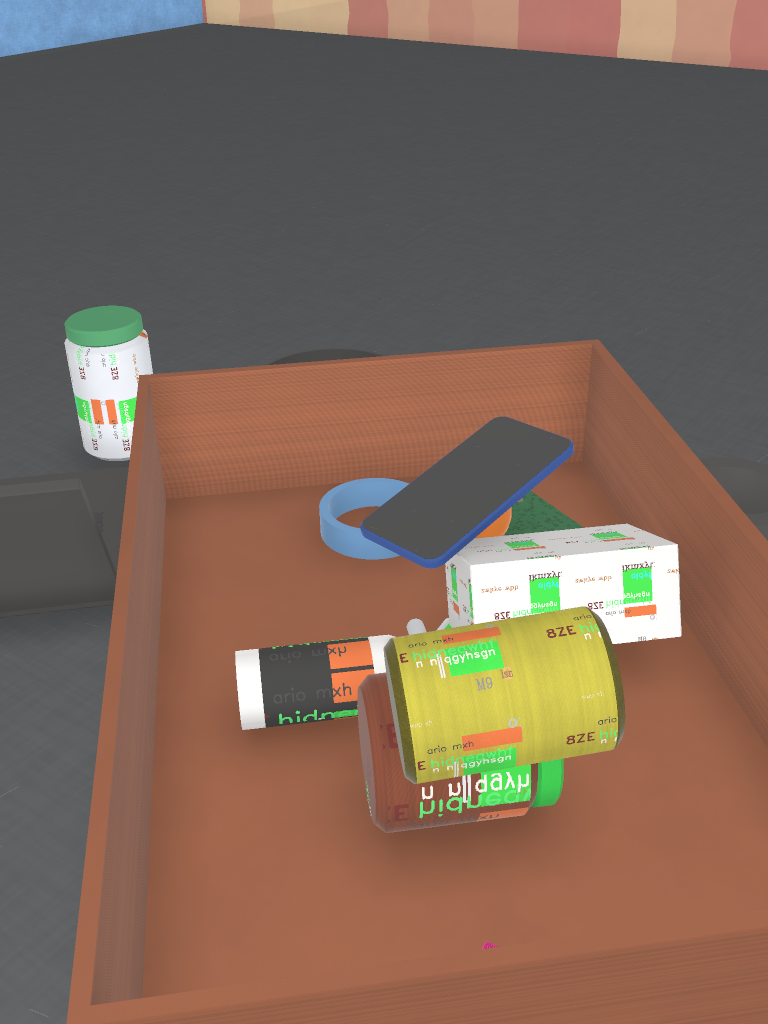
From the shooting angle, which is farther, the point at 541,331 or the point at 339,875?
the point at 541,331

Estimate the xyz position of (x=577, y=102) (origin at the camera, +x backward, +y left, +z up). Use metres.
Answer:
(-2.465, -0.442, 0.936)

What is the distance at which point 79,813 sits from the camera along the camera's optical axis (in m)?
0.65

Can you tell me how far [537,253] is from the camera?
1541 millimetres

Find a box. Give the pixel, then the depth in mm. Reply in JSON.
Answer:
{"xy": [571, 576], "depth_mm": 702}

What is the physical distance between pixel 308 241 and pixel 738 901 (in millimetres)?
1236

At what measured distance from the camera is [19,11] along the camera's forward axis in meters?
3.24

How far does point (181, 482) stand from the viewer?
0.96 m

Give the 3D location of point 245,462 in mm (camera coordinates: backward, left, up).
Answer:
(-956, 123, 44)

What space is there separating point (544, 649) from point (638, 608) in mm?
207

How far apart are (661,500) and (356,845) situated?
362 mm

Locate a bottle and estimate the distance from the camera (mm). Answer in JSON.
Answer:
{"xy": [305, 680], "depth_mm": 680}

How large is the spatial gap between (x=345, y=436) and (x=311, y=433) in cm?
3.0

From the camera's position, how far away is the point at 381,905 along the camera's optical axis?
584 mm

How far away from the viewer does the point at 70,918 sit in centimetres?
58.5

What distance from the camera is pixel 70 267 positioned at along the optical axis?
1.53m

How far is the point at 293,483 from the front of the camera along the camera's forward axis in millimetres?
974

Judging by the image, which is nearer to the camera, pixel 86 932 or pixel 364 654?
pixel 86 932

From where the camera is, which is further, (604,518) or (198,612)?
(604,518)
